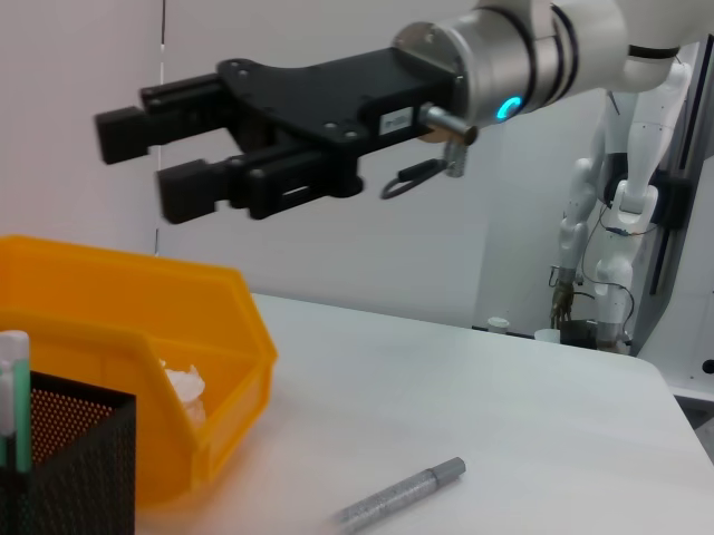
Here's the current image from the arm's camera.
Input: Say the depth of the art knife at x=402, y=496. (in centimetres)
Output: I'd say 42.9 cm.
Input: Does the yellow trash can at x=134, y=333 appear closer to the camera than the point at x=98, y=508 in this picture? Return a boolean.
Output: false
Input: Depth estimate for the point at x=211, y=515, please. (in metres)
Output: About 0.411 m from the camera.
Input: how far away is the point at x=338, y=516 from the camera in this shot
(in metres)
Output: That's 0.405 m.
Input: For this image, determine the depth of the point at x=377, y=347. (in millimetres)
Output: I'd estimate 699 mm.
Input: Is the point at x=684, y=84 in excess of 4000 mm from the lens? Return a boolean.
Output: false
